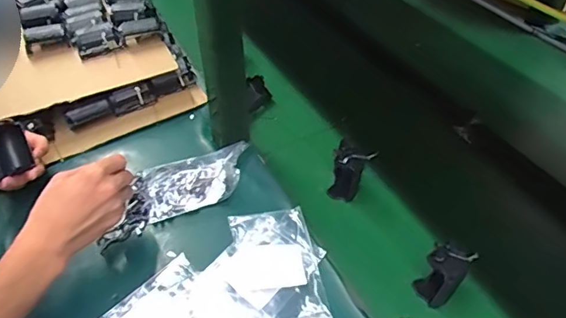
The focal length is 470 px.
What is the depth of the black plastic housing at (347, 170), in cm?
62.8
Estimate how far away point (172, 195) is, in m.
0.618
